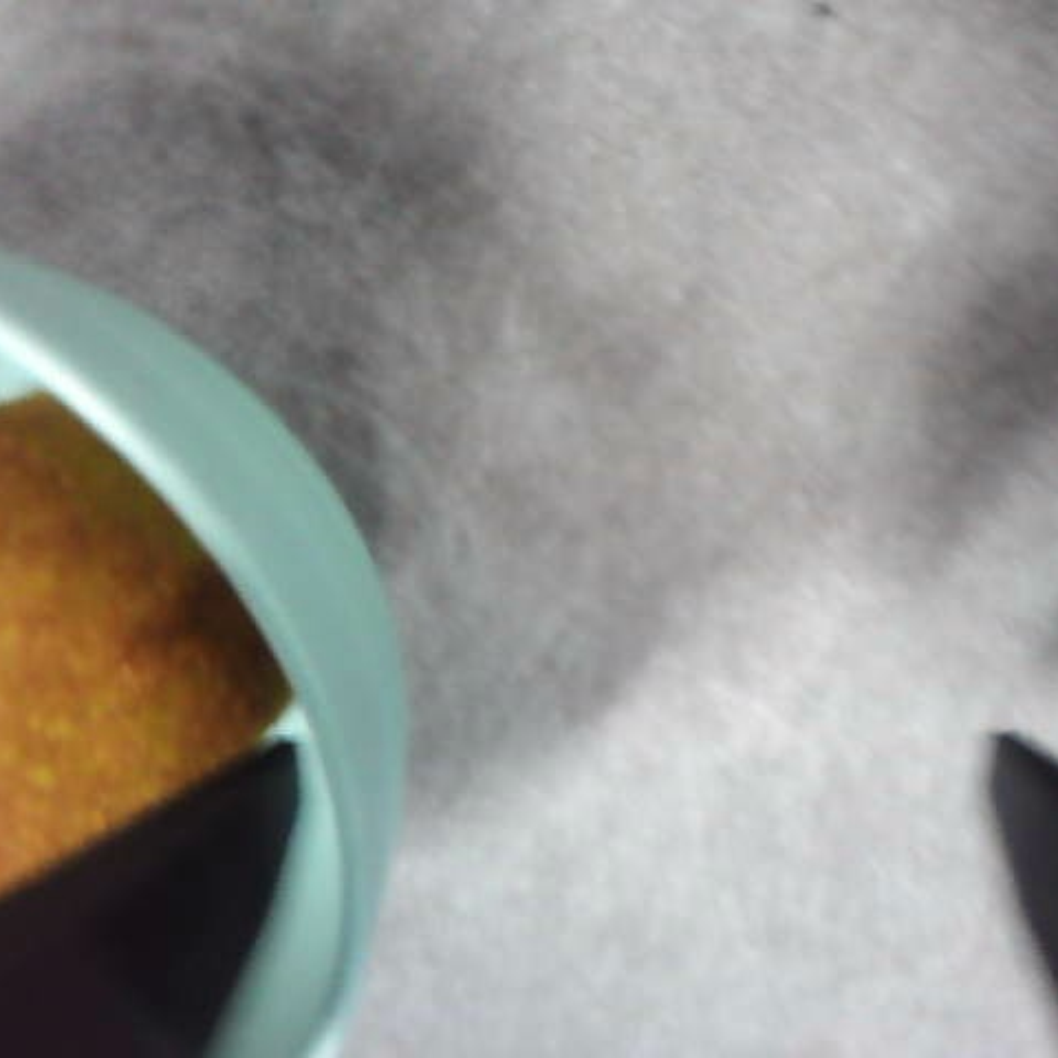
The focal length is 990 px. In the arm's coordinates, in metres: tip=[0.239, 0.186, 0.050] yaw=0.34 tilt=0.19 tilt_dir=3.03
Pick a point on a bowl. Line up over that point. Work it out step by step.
Bowl: pixel (16, 329)
Spot straight below the gripper: (679, 676)
Gap right in the picture ≈ -0.048 m
Gap up in the picture ≈ 0.055 m
Picture right, in the arm's axes = (cos(yaw), sin(yaw)) = (cos(0.34), sin(0.34)) = (0.943, 0.333)
Picture up, in the arm's axes = (-sin(yaw), cos(yaw)) = (-0.333, 0.943)
Move = gap right × picture right + gap up × picture up = -0.048 × (0.943, 0.333) + 0.055 × (-0.333, 0.943) = (-0.064, 0.036) m
Goal = tip + move = (0.239, 0.186) + (-0.064, 0.036) = (0.175, 0.222) m
Distance to move = √((-0.064)² + 0.036²) = 0.073 m
Lined up to begin with (within 0.02 m)? 0.073 ≥ 0.02, so no
